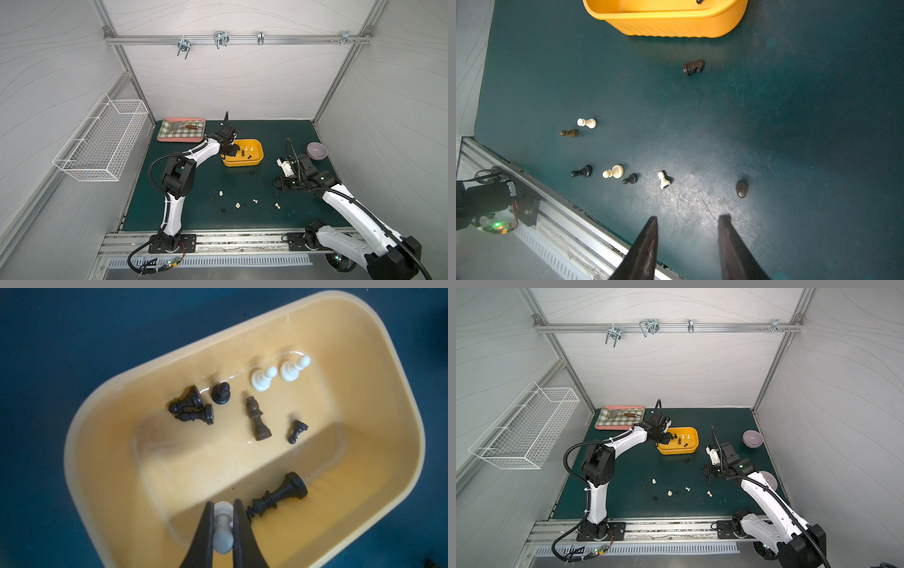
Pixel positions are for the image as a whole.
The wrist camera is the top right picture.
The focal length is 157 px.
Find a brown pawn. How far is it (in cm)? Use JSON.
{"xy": [742, 189], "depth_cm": 19.4}
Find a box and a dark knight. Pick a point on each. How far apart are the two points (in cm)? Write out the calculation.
Box: at (674, 24), depth ≈ 20.6 cm
Dark knight: at (694, 67), depth ≈ 23.6 cm
Offset in the image plane ≈ 4.9 cm
Depth offset = 23.6 - 20.6 = 3.0 cm
Straight-line distance = √(offset in the image plane² + depth offset²) = √(4.9² + 3.0²) = 5.7 cm
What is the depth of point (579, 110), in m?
0.329
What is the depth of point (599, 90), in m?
0.311
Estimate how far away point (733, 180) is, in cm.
22.0
